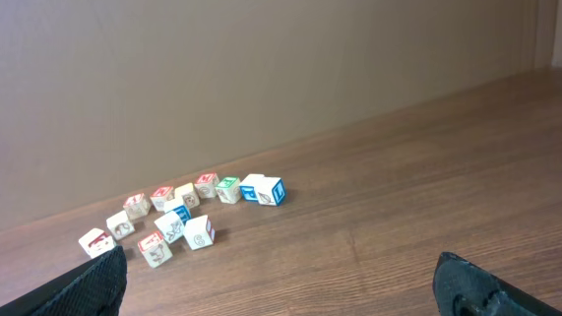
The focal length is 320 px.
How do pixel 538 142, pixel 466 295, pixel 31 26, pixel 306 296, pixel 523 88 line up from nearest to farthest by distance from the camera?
1. pixel 466 295
2. pixel 306 296
3. pixel 538 142
4. pixel 31 26
5. pixel 523 88

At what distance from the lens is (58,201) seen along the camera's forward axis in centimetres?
65.9

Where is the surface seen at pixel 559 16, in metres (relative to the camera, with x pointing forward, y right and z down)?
(0.554, 0.493, -0.251)

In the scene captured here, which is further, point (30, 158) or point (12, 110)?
point (30, 158)

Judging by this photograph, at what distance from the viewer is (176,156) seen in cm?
63.4

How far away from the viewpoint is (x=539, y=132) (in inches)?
16.85

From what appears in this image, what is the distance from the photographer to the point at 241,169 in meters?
0.594

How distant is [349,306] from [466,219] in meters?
0.157

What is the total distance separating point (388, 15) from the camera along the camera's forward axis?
1.790 ft

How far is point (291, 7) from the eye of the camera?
1.739 ft

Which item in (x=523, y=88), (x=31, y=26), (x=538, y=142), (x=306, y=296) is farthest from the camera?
(x=523, y=88)

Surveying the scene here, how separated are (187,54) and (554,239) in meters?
0.549

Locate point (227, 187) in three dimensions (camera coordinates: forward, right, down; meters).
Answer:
(0.488, -0.081, 0.045)

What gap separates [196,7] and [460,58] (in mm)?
483

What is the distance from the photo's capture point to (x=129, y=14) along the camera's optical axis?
0.517 meters

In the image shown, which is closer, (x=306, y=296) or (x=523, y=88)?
(x=306, y=296)

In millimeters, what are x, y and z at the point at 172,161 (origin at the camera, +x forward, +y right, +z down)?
(639, -217, 8)

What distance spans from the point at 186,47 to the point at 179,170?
24.3 cm

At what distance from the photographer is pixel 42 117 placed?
58.3 centimetres

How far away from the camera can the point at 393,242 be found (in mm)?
337

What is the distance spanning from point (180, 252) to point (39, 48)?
429mm

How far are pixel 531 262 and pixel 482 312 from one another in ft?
0.871

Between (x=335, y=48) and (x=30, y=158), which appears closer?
(x=335, y=48)
